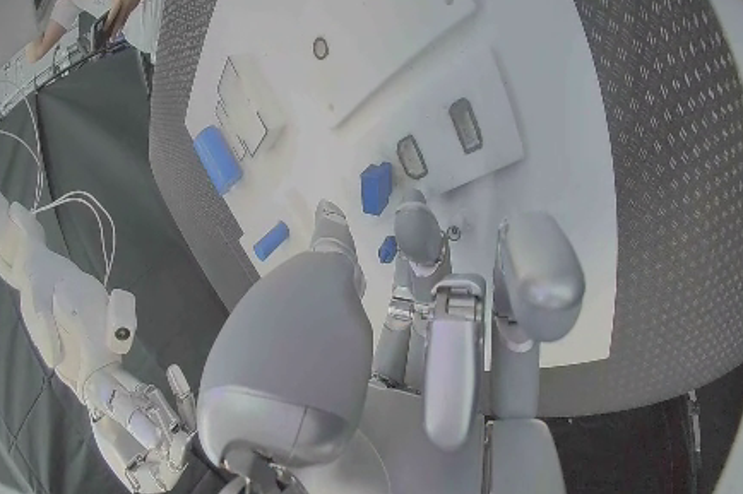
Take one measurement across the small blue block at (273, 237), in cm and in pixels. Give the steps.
Actual size ≈ 3.9 cm
Opposite edges: (256, 255), (286, 225)
Size in the image = √((286 - 256)² + (255 - 225)²) = 42 px
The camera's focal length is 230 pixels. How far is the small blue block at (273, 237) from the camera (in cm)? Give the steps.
Distance from the camera = focal length × actual size / size in the image = 230 × 3.9 / 42 = 21.4 cm
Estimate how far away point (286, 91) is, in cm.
16.2
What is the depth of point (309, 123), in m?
0.168
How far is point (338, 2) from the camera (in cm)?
10.9
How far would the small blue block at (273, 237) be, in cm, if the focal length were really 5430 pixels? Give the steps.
Distance from the camera = focal length × actual size / size in the image = 5430 × 3.9 / 42 = 504.2 cm
